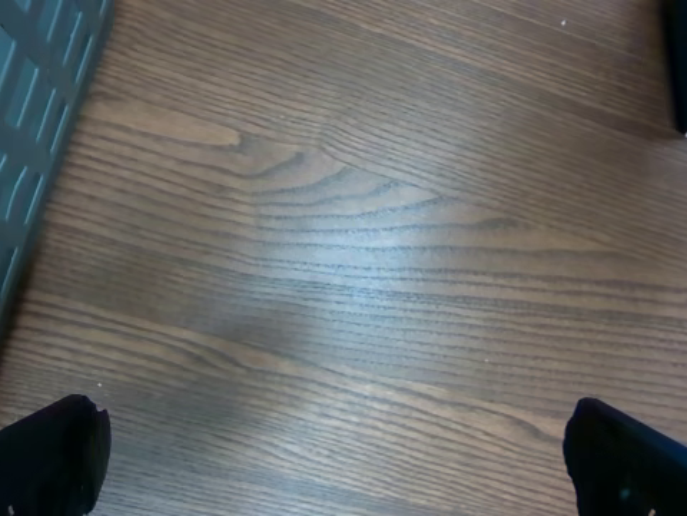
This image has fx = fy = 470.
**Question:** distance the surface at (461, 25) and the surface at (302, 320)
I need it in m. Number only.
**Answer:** 0.221

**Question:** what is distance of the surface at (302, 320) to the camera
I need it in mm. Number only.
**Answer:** 285

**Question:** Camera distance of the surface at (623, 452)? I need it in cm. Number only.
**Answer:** 7.8

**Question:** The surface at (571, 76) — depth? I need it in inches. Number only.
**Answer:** 12.8

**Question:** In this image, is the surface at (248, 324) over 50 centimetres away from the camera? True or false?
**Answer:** false

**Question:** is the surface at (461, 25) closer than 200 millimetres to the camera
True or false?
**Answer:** false

